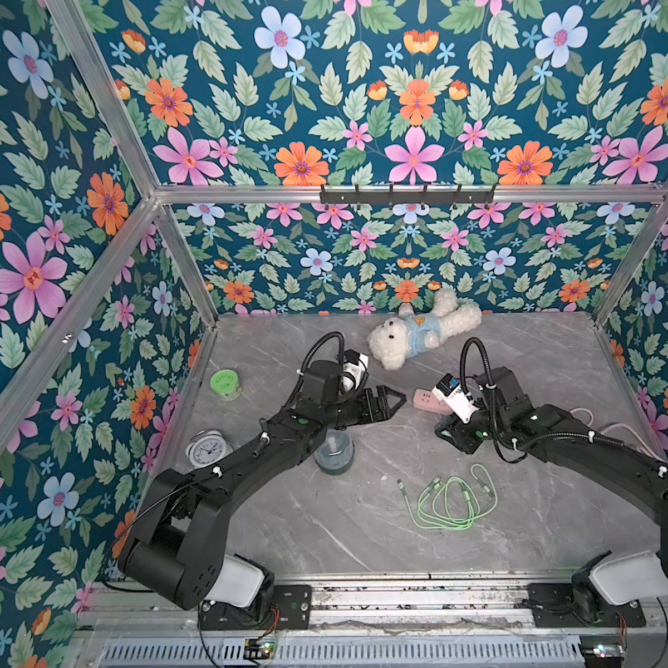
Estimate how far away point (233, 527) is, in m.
0.854
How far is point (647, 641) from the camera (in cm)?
71.3
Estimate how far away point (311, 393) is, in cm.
67.5
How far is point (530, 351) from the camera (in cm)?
114.9
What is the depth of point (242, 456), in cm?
53.4
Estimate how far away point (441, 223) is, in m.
1.032
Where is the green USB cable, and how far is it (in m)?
(451, 504), 0.877 m
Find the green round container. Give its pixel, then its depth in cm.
(225, 382), 102.0 cm
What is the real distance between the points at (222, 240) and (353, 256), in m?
0.341
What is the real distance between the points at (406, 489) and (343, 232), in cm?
64.6
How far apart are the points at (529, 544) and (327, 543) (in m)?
0.410
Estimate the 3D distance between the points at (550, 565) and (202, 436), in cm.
79.4
